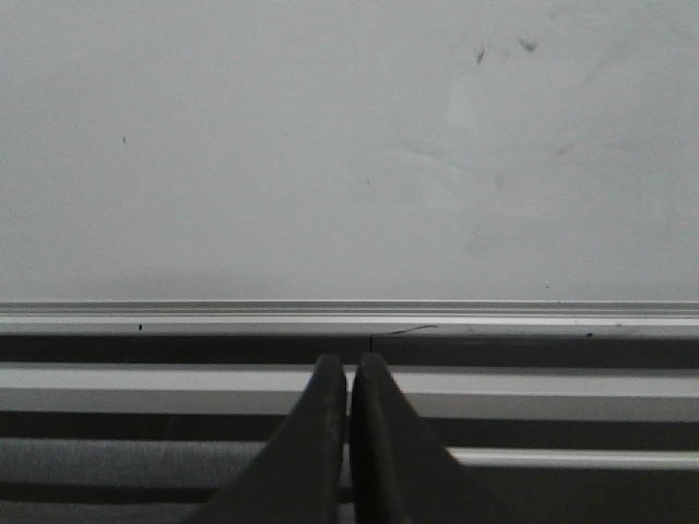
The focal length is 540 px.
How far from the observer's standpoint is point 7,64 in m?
0.21

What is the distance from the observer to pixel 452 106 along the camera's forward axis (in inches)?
8.13

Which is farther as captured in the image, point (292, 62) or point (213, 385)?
point (213, 385)

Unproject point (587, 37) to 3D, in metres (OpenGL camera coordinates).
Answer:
(0.084, 0.072, -0.192)

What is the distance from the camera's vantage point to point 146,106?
0.693 feet

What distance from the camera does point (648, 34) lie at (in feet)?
0.63

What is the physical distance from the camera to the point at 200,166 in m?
0.22

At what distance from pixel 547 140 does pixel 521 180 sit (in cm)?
1.9

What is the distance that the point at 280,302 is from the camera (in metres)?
0.26

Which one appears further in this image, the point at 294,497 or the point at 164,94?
the point at 164,94

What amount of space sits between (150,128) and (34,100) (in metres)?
0.04

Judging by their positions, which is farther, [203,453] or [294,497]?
[203,453]

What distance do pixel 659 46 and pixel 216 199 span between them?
178 mm

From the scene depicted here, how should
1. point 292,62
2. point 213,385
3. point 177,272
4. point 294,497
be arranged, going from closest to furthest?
point 294,497 < point 292,62 < point 177,272 < point 213,385

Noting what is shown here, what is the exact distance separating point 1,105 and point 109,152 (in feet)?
0.14

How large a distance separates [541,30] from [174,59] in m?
0.13

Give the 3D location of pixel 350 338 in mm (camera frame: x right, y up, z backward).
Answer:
(0, -48, -264)

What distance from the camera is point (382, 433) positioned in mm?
81

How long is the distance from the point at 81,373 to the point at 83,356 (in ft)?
0.04

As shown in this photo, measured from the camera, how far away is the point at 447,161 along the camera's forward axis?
218 millimetres

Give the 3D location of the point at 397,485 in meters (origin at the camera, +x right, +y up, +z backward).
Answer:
(0.006, -0.031, -0.069)

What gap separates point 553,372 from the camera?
28.6 cm

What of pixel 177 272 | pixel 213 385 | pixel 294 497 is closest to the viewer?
pixel 294 497
